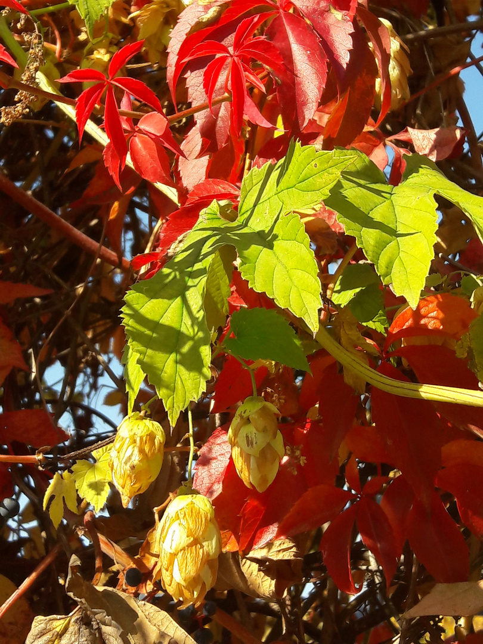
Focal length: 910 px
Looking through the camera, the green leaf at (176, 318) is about 30.1 centimetres away.
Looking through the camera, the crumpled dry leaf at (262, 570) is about 37.9 centimetres away.
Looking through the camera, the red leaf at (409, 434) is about 34.4 centimetres away.
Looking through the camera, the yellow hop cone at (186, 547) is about 31.3 centimetres away.
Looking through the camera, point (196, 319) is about 29.9 centimetres away.
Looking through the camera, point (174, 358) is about 29.6 centimetres away.
